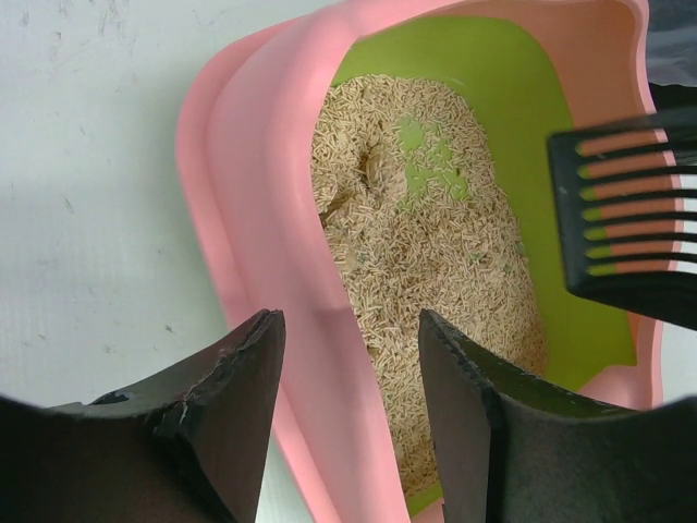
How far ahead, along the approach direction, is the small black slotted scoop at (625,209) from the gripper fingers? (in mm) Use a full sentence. The small black slotted scoop at (625,209) lies ahead of the gripper tips, along the gripper axis, by 64 mm.
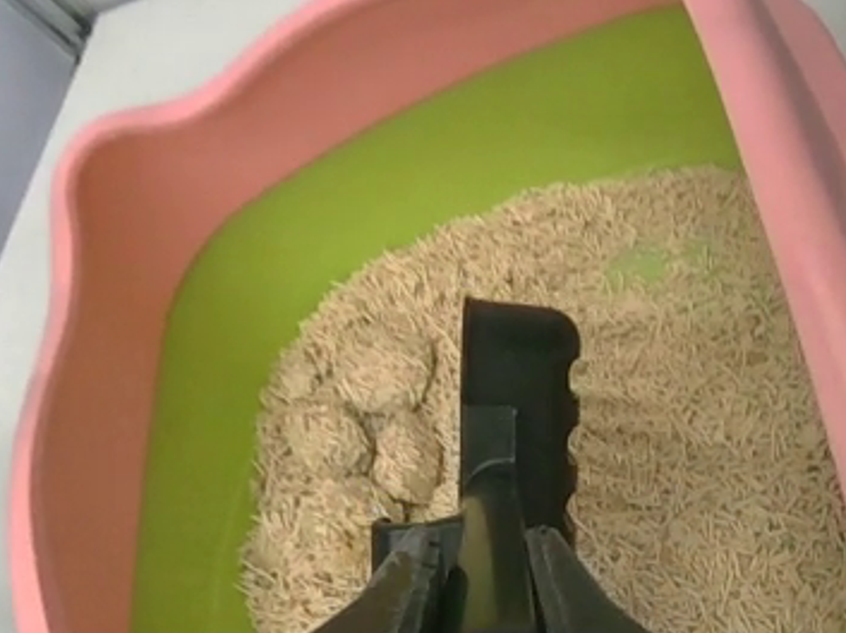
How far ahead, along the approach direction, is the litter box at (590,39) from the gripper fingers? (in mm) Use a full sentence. The litter box at (590,39) lies ahead of the gripper tips, along the gripper axis, by 235 mm.
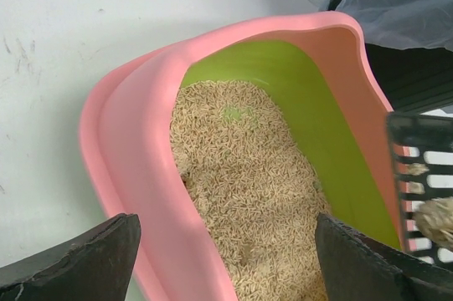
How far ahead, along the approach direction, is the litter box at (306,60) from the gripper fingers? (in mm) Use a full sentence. The litter box at (306,60) lies ahead of the gripper tips, along the gripper axis, by 238 mm.
